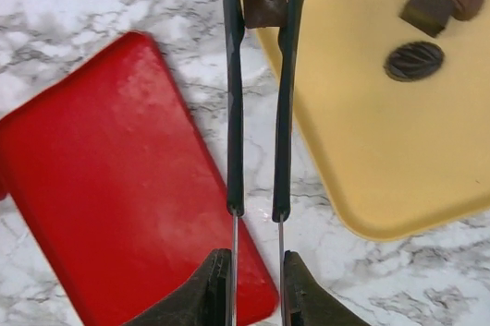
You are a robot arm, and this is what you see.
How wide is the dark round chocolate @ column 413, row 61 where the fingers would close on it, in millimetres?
23mm
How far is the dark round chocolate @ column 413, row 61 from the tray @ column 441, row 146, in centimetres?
6.0cm
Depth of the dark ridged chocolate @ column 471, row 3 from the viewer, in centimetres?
22.8cm
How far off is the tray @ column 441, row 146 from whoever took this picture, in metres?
0.266m
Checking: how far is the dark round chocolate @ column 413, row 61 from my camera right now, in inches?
9.6in
